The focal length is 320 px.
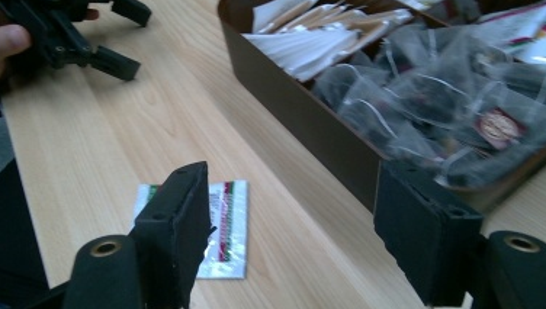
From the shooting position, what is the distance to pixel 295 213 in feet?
0.713

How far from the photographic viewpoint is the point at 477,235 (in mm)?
69

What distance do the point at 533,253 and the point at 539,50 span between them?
0.229m

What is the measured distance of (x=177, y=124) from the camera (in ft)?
0.909

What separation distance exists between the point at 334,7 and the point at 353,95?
0.133 metres

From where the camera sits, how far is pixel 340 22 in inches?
9.86

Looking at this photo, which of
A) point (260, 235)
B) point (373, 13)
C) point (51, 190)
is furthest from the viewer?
point (373, 13)

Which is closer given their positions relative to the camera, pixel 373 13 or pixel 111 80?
pixel 373 13

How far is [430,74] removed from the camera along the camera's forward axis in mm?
197

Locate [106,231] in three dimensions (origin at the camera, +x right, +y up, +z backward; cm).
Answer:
(-12.0, -5.6, -22.3)

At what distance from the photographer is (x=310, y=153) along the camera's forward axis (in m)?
0.245

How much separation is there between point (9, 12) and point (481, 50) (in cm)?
36.9

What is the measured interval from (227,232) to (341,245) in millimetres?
76

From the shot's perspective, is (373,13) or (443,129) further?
(373,13)

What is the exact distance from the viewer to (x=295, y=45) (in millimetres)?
236

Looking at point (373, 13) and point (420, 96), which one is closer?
point (420, 96)

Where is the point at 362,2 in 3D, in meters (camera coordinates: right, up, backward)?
(0.079, 0.135, -0.282)

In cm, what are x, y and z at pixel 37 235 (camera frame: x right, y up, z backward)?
(-17.5, -6.0, -22.7)

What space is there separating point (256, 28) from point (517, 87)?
0.202 metres

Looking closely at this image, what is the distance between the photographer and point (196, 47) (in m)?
0.339

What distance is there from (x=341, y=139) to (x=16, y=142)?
0.293m

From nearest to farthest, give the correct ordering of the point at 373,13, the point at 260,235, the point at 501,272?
the point at 501,272 < the point at 260,235 < the point at 373,13

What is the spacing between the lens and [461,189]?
15.4cm
